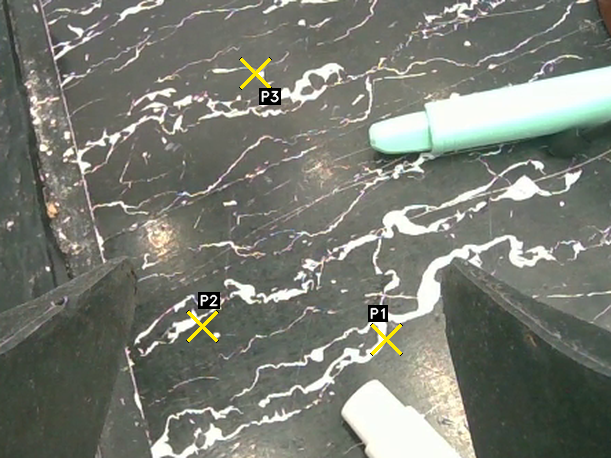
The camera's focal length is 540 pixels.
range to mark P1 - 11.8 inches
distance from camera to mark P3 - 15.7 inches
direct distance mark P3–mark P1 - 8.6 inches
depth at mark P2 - 12.5 inches
